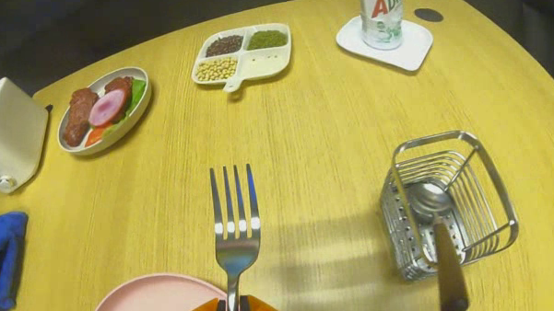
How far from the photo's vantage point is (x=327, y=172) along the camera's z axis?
296 millimetres

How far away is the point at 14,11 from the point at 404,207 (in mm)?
868

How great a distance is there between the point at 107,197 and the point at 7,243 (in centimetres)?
18.6

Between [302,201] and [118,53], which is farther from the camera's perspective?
[118,53]

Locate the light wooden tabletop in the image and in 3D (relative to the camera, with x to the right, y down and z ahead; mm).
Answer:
[320, 116], at (51, -52, 347)

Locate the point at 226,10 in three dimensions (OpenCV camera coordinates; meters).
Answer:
(-0.097, -0.366, 0.583)

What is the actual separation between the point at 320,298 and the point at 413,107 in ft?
0.838

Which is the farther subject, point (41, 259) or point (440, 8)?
point (440, 8)

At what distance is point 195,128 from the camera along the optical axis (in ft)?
1.266

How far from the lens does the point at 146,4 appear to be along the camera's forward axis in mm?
537

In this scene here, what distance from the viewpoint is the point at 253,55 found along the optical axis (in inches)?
17.40

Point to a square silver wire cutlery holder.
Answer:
[449, 203]

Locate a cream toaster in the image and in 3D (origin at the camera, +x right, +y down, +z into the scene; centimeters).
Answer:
(0, 134), at (-44.0, -5.5, 33.6)

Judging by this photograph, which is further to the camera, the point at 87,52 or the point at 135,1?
the point at 87,52

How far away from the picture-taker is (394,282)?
0.212 m

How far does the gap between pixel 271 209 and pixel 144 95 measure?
0.288 m

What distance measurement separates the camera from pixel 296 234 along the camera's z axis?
261 mm

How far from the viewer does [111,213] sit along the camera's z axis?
32.2 centimetres

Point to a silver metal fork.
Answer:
(235, 226)

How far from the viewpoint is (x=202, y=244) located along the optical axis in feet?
0.901

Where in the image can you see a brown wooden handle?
(444, 244)

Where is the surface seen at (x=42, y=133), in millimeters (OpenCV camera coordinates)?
(-453, -62, 463)

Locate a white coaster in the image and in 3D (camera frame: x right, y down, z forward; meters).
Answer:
(407, 53), at (0.186, -0.165, 0.374)
